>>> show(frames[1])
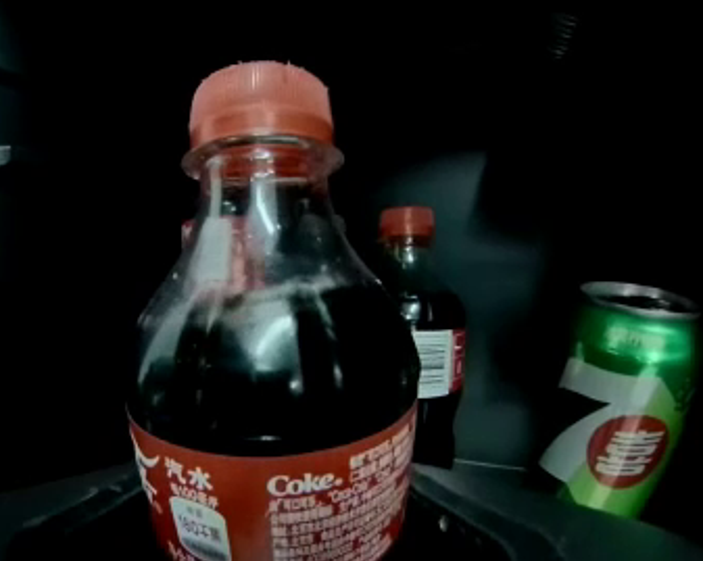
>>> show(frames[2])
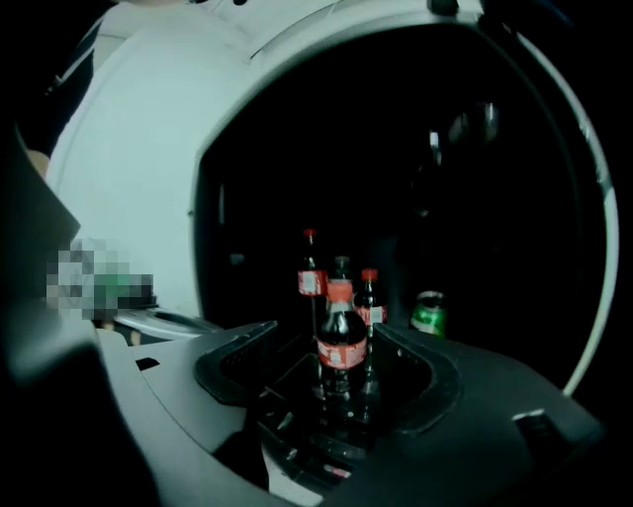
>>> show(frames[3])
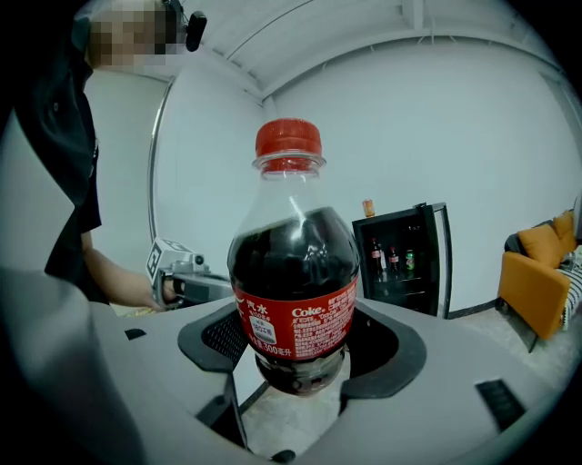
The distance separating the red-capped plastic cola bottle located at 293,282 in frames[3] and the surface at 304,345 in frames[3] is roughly 41 millimeters.
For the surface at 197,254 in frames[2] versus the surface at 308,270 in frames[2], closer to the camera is the surface at 197,254 in frames[2].
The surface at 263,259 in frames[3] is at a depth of 62 millimeters.
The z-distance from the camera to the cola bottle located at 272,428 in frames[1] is 45 millimeters.
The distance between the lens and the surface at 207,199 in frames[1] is 61 millimeters.
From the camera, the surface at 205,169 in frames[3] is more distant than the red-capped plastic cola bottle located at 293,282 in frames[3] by 622 millimeters.
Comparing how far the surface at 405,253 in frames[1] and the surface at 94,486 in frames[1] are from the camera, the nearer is the surface at 94,486 in frames[1].
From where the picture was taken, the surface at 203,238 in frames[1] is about 58 millimeters away.
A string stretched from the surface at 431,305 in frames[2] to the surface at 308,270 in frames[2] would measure 218 millimeters.
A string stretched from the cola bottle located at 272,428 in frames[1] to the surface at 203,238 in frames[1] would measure 39 millimeters.
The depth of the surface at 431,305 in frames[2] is 184 millimeters.
